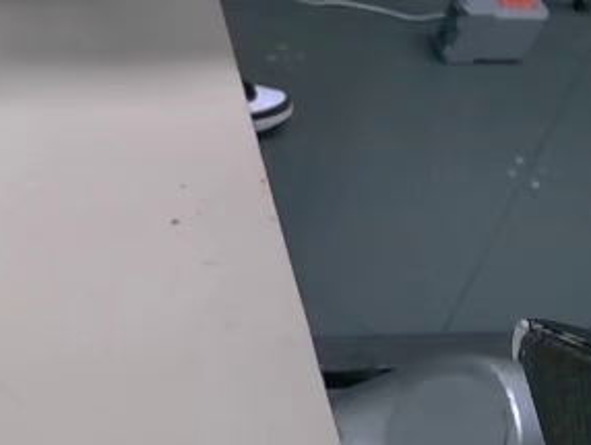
which of the surface at (224, 133) and the surface at (238, 408) does the camera see from farther away
surface at (224, 133)
Which of the two, the surface at (290, 321) or the surface at (410, 429), is further from the camera?
surface at (410, 429)
In terms of depth, which comes first from the camera: the surface at (199, 52) or the surface at (203, 197)?
surface at (203, 197)
The surface at (410, 429) from the surface at (224, 133), distance? [millimeters]
167
The surface at (292, 361) — depth? [millimeters]
226
